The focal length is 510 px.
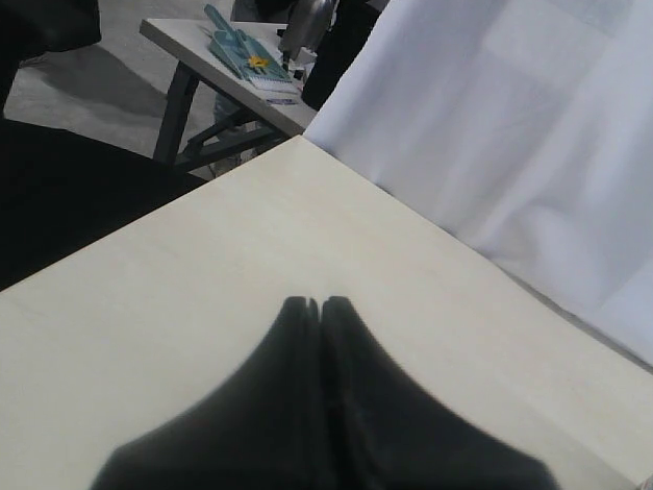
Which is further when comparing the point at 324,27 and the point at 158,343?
the point at 324,27

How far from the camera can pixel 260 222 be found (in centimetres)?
50.5

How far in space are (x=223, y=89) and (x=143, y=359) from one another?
564mm

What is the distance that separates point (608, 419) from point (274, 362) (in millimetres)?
552

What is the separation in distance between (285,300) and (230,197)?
0.139m

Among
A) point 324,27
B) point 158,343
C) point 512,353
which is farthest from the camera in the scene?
point 324,27

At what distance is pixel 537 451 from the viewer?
0.439m

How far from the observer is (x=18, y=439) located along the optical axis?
0.259 meters

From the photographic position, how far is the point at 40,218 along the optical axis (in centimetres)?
43.1

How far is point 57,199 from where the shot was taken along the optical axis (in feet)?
1.498

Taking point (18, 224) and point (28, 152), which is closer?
point (18, 224)

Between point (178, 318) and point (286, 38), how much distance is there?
2.649 ft

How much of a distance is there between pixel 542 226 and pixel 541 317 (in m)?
0.111

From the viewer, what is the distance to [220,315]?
38.5 centimetres

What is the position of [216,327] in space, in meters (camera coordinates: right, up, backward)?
(-0.080, -0.060, -0.374)

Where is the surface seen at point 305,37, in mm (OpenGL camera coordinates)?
(-41, 410, -998)

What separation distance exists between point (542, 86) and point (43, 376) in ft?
1.842

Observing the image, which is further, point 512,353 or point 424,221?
point 424,221

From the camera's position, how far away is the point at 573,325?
654 mm

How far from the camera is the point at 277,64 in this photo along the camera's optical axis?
897 mm

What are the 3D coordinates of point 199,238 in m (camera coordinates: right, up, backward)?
(-0.109, 0.006, -0.441)

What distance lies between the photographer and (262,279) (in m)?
0.439

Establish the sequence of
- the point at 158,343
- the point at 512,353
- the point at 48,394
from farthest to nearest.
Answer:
the point at 512,353, the point at 158,343, the point at 48,394
